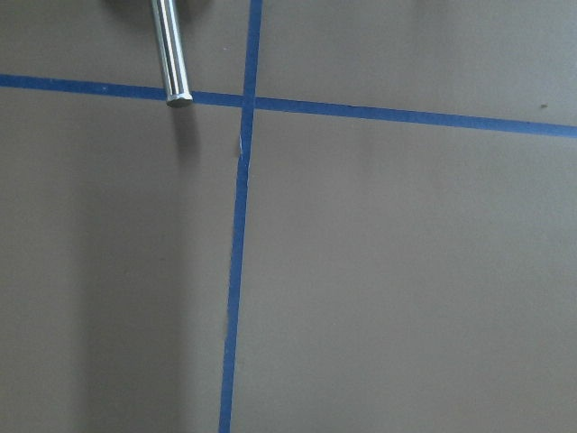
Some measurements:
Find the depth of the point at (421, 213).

about 14.5in

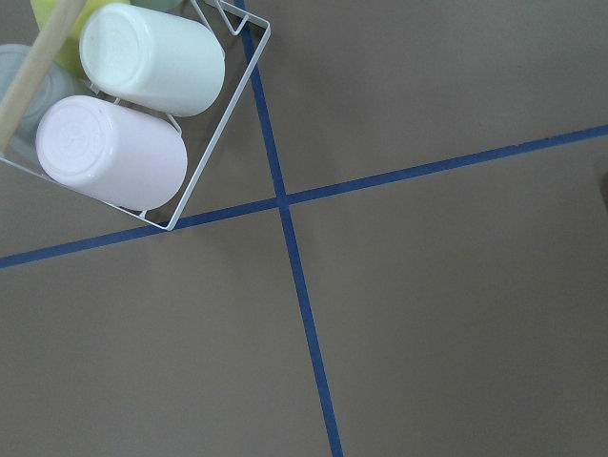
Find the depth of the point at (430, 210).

about 16.8in

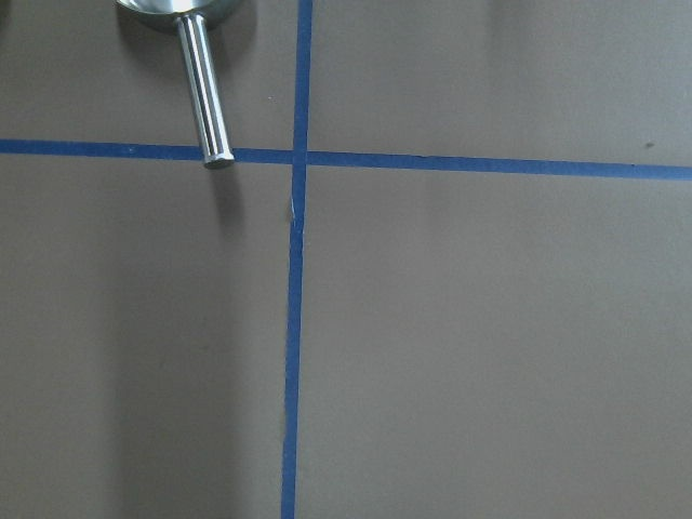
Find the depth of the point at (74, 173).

about 13.9in

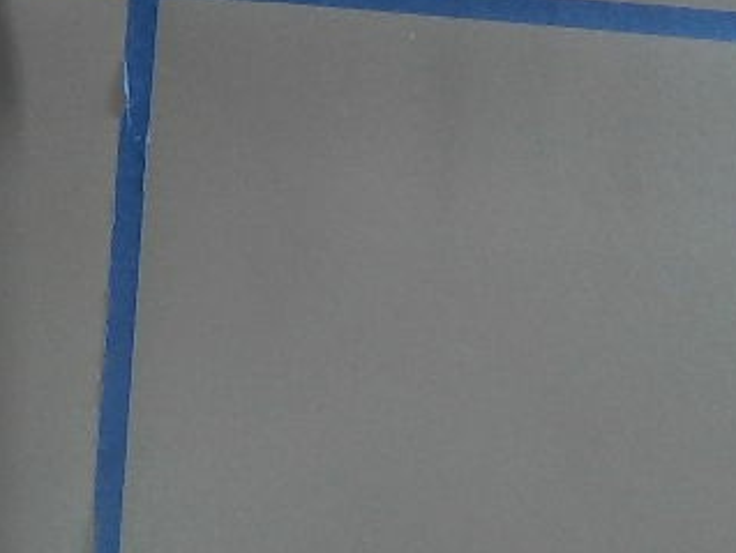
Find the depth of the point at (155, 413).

about 14.1in

